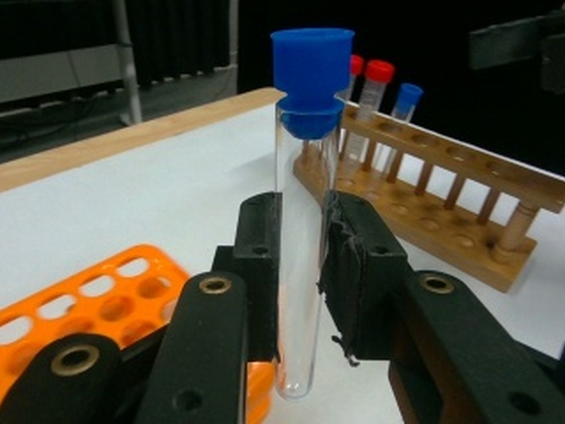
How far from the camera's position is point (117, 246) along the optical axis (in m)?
0.31

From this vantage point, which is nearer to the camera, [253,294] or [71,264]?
[253,294]

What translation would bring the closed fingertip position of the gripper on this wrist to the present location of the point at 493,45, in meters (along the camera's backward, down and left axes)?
(-0.150, -0.121, -0.137)

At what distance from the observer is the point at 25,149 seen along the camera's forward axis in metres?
1.59

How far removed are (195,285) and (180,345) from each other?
16 mm

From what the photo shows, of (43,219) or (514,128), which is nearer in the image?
(43,219)

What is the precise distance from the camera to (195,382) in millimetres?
49

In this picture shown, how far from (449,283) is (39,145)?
192.2 cm

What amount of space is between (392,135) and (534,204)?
0.368 feet

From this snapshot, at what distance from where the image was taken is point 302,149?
7.1 cm

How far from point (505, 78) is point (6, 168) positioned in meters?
0.94

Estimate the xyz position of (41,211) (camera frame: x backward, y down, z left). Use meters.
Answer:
(-0.334, -0.001, 0.217)

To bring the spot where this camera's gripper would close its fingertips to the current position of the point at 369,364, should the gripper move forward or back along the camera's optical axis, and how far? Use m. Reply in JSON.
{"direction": "forward", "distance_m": 0.128}

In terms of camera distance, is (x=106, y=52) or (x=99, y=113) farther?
(x=99, y=113)

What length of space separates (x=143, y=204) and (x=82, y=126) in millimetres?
1715

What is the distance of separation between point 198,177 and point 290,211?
0.34 m

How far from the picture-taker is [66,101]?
1969mm

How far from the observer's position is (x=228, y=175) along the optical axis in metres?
0.41

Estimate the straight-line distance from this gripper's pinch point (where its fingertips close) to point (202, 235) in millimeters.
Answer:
226

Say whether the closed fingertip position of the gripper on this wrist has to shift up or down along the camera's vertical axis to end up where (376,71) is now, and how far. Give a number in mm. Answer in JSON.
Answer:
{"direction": "up", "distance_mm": 121}

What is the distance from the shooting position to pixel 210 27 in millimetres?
2363

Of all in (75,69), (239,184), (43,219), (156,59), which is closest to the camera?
(43,219)

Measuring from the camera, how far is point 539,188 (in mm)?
266

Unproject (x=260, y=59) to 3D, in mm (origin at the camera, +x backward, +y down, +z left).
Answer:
(-1430, -570, 84)

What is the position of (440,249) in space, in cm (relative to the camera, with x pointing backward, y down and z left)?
(-32.5, 3.2, -13.1)

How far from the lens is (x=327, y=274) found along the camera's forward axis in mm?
93

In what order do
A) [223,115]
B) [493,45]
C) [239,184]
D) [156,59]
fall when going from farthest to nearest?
[156,59]
[223,115]
[239,184]
[493,45]
